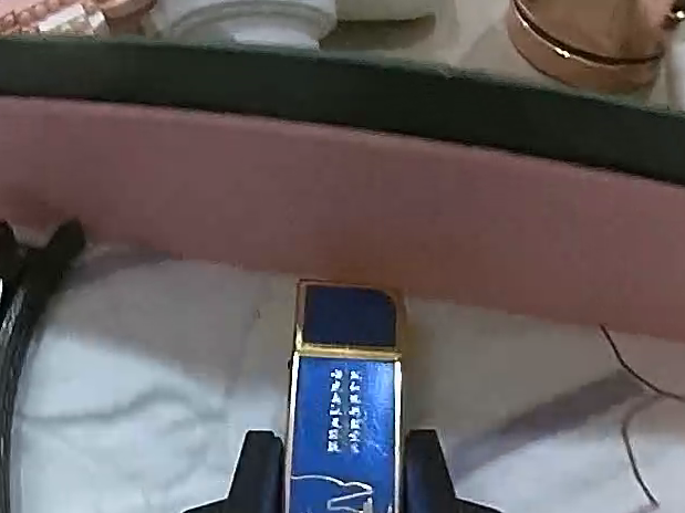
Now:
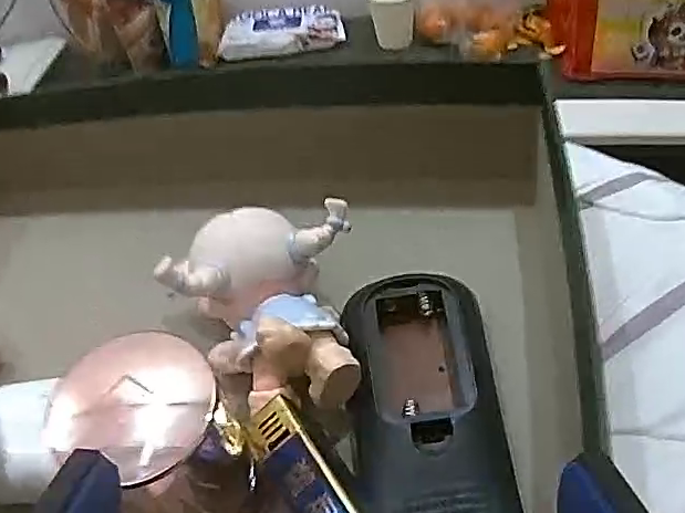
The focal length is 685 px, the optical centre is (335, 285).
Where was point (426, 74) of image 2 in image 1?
out of view
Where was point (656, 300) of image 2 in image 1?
out of view
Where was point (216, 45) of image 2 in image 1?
out of view
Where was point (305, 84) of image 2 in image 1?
out of view
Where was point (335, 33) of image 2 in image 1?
out of view
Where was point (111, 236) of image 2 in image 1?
out of view
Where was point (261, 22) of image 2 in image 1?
out of view
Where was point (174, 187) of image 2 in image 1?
out of view
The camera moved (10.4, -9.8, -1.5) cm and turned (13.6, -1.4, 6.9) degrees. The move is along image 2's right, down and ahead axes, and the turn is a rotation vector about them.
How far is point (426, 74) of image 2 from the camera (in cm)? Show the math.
In image 1: out of view, so can't triangulate
Estimated depth ≈ 24.7 cm
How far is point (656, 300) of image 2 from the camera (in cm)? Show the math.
In image 1: out of view, so can't triangulate
Estimated depth ≈ 22.5 cm
